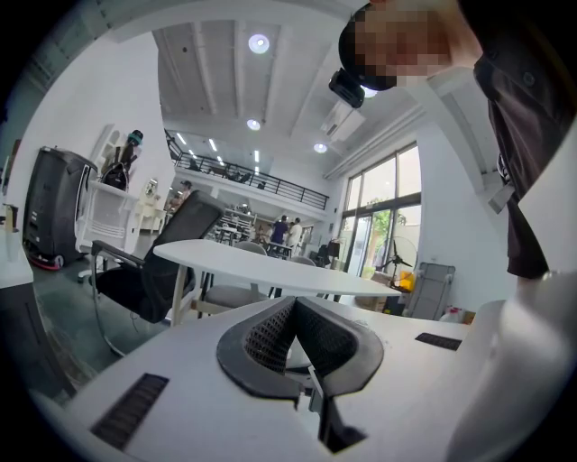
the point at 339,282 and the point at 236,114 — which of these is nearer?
the point at 339,282

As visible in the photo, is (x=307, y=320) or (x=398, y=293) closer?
(x=307, y=320)

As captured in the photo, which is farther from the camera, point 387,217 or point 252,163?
point 252,163

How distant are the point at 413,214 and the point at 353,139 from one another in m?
3.569

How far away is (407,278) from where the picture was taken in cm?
210.6

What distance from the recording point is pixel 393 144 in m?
3.128

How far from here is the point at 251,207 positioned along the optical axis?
5.600 metres

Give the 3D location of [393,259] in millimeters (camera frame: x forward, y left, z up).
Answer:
(1955, -1753, -511)

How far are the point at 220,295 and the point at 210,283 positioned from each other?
19.7cm

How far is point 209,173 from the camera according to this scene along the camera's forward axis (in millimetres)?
4984

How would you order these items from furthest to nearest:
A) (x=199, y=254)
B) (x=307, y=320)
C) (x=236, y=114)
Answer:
(x=236, y=114)
(x=199, y=254)
(x=307, y=320)

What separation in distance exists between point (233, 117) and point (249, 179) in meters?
2.800

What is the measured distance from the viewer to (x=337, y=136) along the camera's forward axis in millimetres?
4117

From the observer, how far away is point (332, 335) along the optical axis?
0.066 meters

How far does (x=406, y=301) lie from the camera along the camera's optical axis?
1826mm

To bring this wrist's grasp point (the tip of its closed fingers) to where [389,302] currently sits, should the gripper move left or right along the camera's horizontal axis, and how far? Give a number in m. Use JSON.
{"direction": "right", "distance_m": 1.875}

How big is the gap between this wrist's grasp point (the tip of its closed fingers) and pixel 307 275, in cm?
57.1

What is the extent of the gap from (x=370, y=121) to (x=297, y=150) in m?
3.175

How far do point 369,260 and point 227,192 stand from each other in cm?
565.4

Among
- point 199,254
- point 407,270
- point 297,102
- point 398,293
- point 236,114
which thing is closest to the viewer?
point 199,254

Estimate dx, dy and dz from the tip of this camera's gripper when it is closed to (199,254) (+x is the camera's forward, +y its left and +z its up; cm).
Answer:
(32.9, 33.7, -4.0)

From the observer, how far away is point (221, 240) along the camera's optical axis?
4273mm

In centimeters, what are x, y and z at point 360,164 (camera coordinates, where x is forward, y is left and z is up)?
(454.4, -265.6, 245.3)

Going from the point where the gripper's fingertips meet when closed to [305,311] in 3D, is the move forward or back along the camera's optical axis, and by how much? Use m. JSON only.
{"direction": "back", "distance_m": 0.020}

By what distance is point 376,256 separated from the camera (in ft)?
10.847

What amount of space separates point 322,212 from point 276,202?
2091mm

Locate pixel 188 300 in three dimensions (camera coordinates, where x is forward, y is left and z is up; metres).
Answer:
(0.550, 0.512, -0.359)
